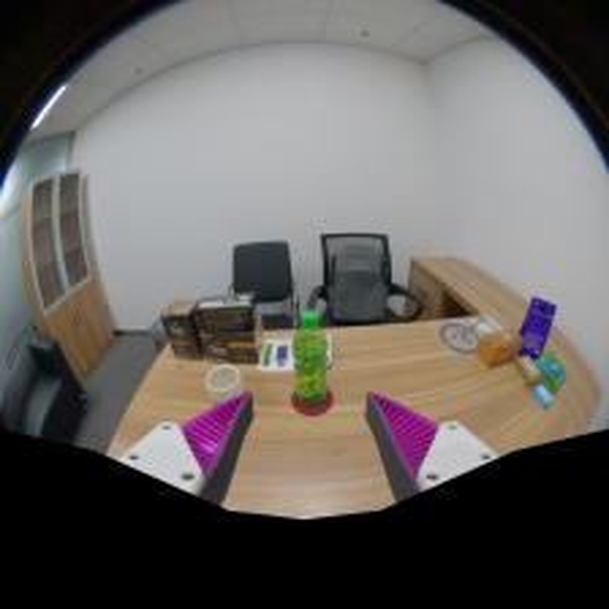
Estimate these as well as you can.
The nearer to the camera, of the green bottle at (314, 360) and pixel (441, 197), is the green bottle at (314, 360).
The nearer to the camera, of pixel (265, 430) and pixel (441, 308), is pixel (265, 430).
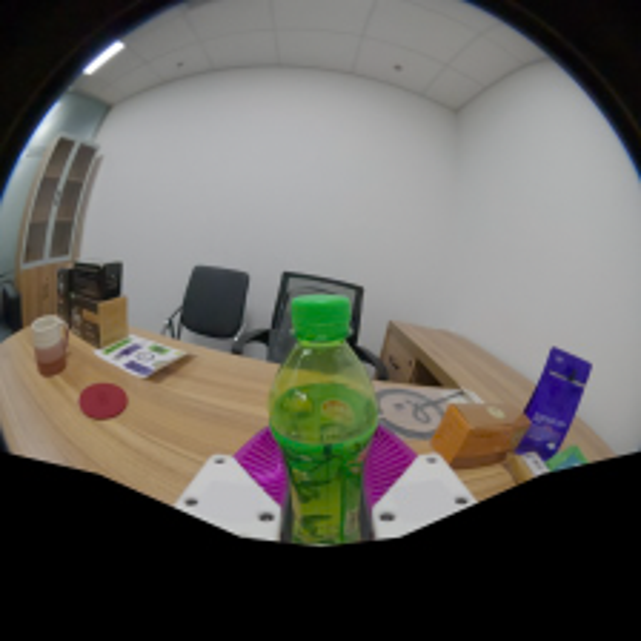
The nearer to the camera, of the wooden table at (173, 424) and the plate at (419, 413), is the wooden table.
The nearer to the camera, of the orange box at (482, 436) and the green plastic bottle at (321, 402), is the green plastic bottle.
